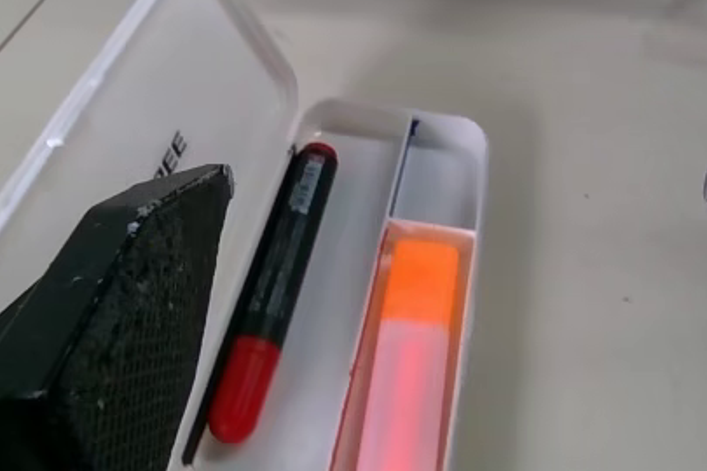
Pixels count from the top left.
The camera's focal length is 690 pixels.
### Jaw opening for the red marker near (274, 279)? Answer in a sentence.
I'd say 2.0cm.

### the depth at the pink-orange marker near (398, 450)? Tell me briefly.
22.5cm or so.

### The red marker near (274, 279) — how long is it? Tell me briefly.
Estimated 12.4cm.

